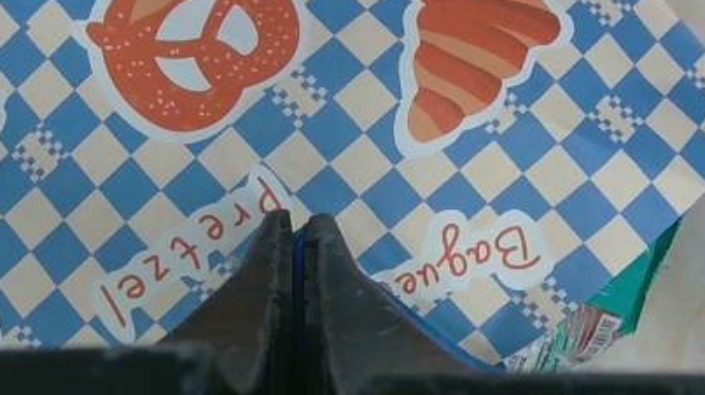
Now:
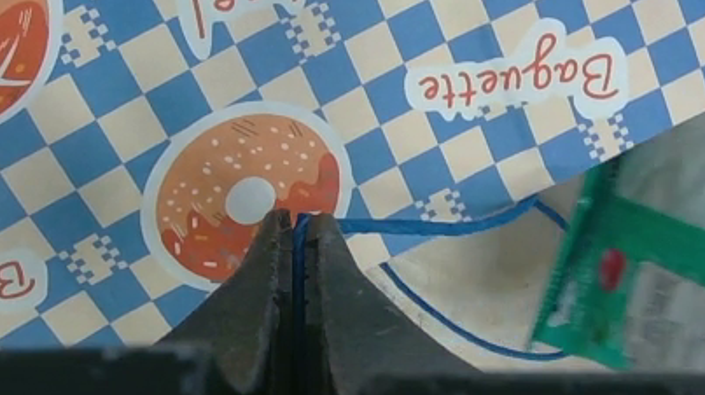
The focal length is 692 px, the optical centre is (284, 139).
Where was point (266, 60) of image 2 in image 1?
hidden
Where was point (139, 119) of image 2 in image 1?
out of view
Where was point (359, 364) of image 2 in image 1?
on the gripper
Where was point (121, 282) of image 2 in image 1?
out of view
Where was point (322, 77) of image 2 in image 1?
hidden
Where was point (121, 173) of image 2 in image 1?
out of view
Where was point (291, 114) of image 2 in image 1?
out of view
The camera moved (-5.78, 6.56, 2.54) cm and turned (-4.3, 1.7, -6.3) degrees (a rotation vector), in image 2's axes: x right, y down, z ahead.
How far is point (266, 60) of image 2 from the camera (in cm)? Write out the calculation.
Match in image 1: hidden, so can't triangulate
Depth ≈ 17.8 cm
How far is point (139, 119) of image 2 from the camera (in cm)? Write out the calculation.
Match in image 1: out of view, so can't triangulate
Depth ≈ 17.9 cm
